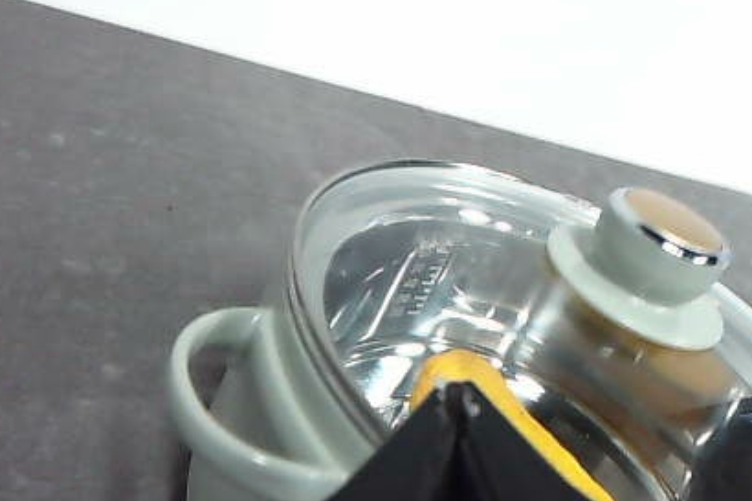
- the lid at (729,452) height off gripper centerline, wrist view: 14.1 cm down
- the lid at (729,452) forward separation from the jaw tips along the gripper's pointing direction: 19.3 cm
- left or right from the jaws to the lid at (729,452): right
